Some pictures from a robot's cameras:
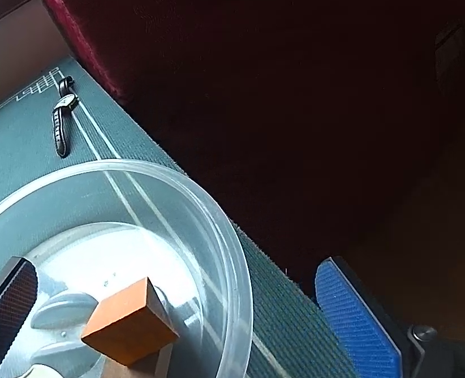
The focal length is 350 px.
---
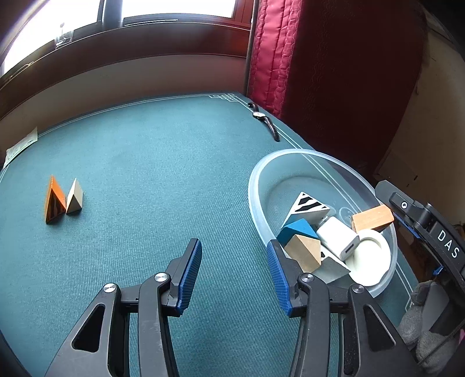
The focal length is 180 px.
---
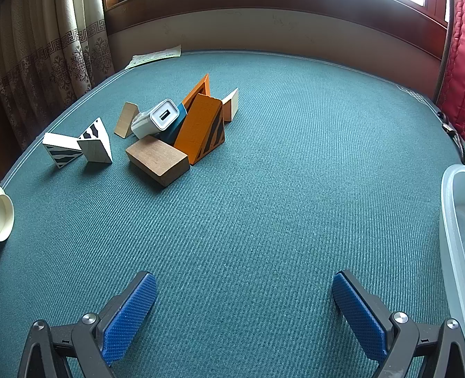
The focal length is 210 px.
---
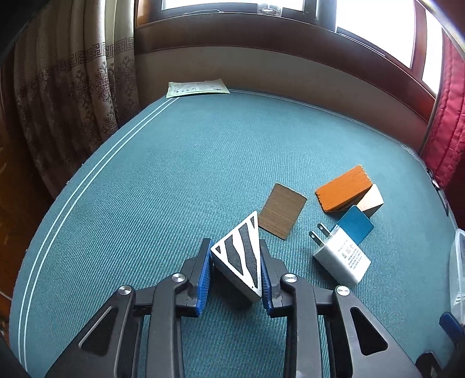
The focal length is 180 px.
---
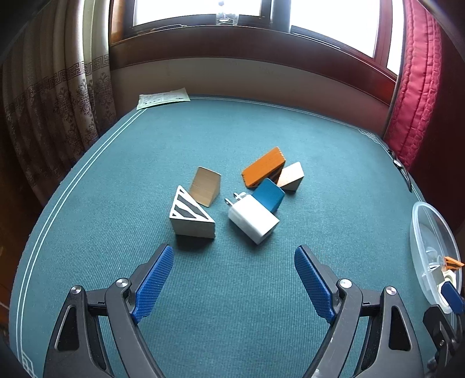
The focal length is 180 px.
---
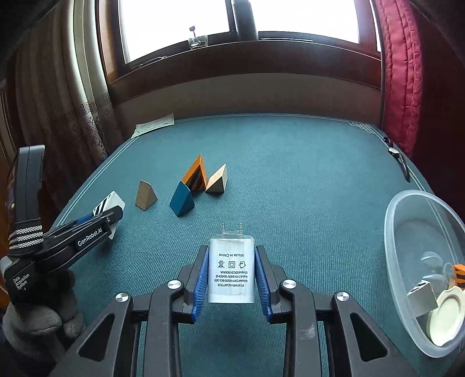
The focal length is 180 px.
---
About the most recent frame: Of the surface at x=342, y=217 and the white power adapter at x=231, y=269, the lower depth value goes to the white power adapter at x=231, y=269.
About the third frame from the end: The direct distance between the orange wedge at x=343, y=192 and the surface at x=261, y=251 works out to 4.4 inches.
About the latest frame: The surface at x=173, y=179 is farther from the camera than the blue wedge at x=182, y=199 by 2.4 inches.
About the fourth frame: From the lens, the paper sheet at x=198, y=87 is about 14.6 inches away.
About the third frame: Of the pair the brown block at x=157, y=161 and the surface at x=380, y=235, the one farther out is the brown block at x=157, y=161.
